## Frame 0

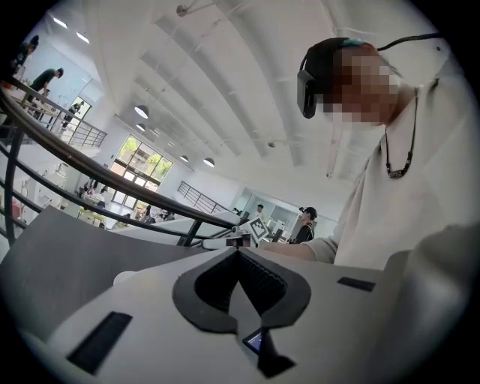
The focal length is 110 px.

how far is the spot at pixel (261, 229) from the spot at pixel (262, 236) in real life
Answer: 23 mm
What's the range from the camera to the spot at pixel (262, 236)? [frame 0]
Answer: 333 mm
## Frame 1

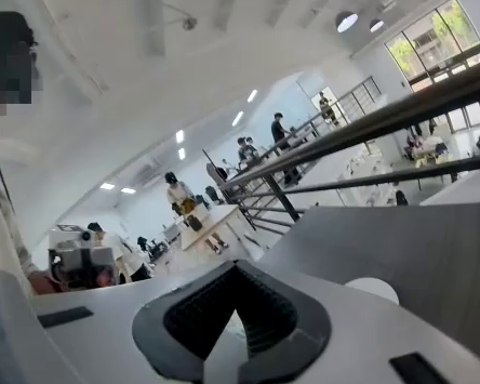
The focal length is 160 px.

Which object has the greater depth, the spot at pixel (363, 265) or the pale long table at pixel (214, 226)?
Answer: the pale long table at pixel (214, 226)
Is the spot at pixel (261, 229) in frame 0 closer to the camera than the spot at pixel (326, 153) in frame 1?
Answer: yes
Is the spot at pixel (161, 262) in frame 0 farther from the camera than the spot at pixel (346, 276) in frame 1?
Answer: yes
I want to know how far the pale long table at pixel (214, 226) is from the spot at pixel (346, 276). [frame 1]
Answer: 1449 mm
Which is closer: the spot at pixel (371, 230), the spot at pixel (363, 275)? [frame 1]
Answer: the spot at pixel (363, 275)
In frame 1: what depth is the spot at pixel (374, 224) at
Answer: 387 mm
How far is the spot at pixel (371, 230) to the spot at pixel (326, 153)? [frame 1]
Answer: 331 mm
